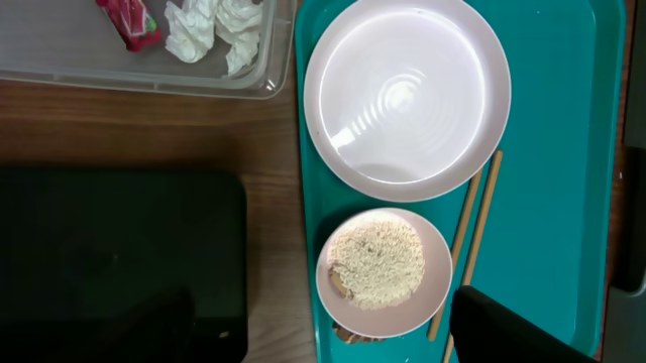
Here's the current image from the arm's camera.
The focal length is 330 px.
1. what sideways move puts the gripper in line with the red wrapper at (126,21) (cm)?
left 15 cm
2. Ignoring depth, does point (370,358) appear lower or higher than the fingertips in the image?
lower
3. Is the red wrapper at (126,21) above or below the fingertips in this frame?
above
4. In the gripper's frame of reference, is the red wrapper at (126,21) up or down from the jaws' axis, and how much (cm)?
up 7 cm
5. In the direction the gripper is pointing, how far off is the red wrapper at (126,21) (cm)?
21 cm
